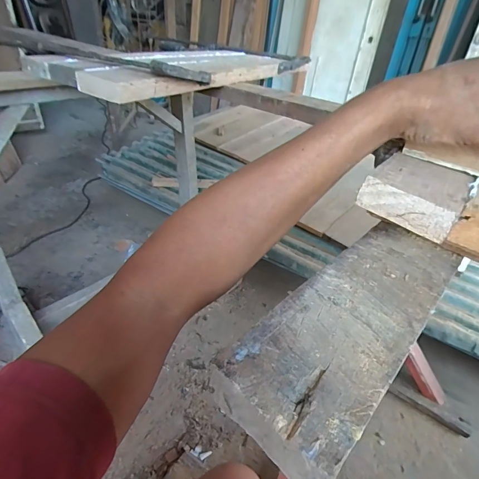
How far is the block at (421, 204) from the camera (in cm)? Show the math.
Endpoints: (366, 177), (458, 219)
Physical span ≈ 9.1 cm
Apparent span = √((458 − 366)² + (219 − 177)²) = 101 px
Focal length ≈ 330 px
Depth = focal length × physical span / apparent span = 330 × 9.1 / 101 = 29.7 cm
